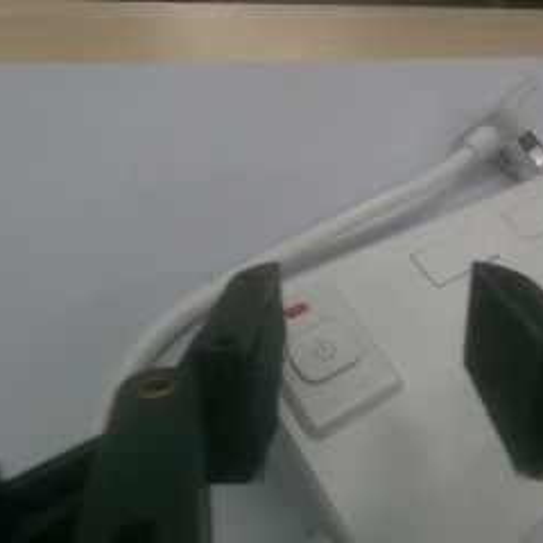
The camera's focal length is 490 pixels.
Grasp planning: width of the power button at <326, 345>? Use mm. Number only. 14
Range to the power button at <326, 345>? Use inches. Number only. 5.1
